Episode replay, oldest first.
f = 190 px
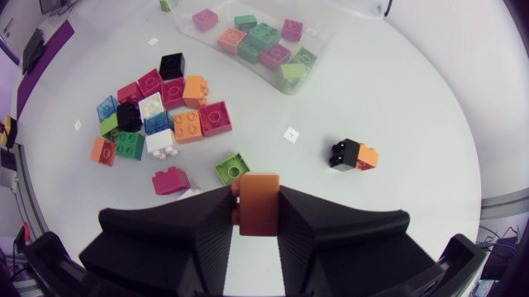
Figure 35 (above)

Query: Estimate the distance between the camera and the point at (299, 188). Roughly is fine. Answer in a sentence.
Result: Measured from the camera, the point at (299, 188) is 21 cm away.
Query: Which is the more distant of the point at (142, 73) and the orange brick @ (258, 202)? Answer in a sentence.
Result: Between the point at (142, 73) and the orange brick @ (258, 202), the one lying at greater depth is the point at (142, 73).
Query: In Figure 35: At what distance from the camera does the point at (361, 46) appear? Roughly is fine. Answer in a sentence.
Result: The z-distance from the camera to the point at (361, 46) is 29 cm.
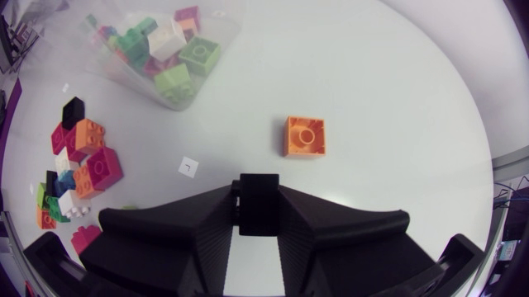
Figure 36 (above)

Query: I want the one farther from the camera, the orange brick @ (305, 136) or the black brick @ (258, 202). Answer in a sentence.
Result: Depth comparison of the orange brick @ (305, 136) and the black brick @ (258, 202): the farther is the orange brick.
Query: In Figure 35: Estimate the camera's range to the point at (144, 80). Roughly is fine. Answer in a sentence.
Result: The distance from the camera to the point at (144, 80) is 22 cm.
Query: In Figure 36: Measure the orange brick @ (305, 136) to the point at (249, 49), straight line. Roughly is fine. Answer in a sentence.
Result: In the real scene, the orange brick @ (305, 136) and the point at (249, 49) are separated by 12 cm, point to point.
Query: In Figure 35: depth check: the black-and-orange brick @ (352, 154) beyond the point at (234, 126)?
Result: nope
